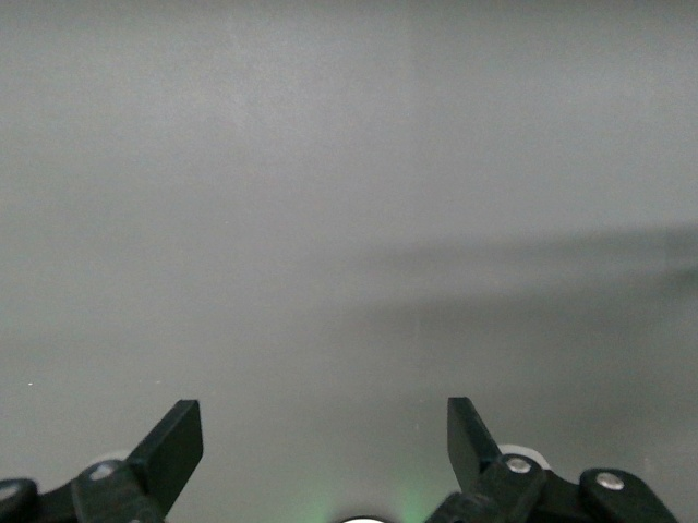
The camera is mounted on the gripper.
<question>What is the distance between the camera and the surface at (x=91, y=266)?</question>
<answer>573 mm.</answer>
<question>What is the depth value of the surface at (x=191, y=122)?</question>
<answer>526 mm.</answer>
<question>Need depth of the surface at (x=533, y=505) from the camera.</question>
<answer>94 mm.</answer>
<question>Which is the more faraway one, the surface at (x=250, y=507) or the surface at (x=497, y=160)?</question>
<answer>The surface at (x=250, y=507).</answer>
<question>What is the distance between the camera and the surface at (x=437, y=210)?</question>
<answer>553 mm.</answer>
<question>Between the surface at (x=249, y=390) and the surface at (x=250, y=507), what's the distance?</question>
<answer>212 mm.</answer>
